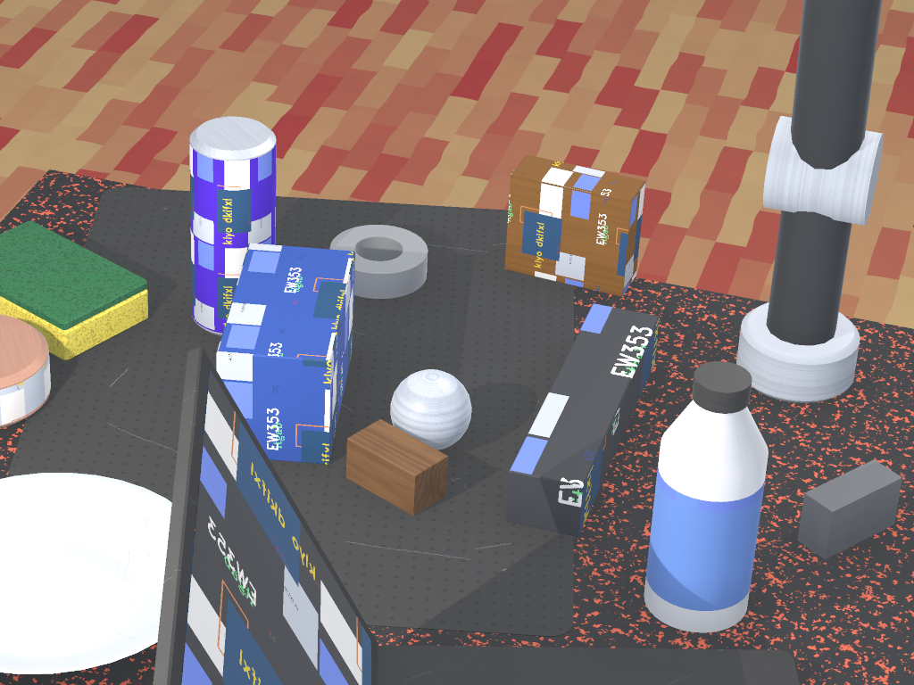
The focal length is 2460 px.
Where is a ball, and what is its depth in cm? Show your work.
Pixel: (431, 408)
Edges: (398, 387), (468, 425)
Size in pixels = √((468 - 398)² + (425 - 387)²) = 80 px
Real size ≈ 4.7 cm
Depth = focal length × real size / size in pixels = 2460 × 4.7 / 80 = 144.5 cm
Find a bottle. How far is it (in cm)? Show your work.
Pixel: (707, 506)
Edges: (655, 489), (760, 503)
Size in pixels = √((760 - 655)² + (503 - 489)²) = 106 px
Real size ≈ 5.6 cm
Depth = focal length × real size / size in pixels = 2460 × 5.6 / 106 = 130.0 cm
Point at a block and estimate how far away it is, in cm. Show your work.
Pixel: (849, 508)
Edges: (798, 534), (900, 483)
Size in pixels = √((900 - 798)² + (534 - 483)²) = 114 px
Real size ≈ 6.6 cm
Depth = focal length × real size / size in pixels = 2460 × 6.6 / 114 = 142.4 cm
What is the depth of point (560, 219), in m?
1.613
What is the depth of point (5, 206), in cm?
324.6
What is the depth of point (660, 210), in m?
3.318
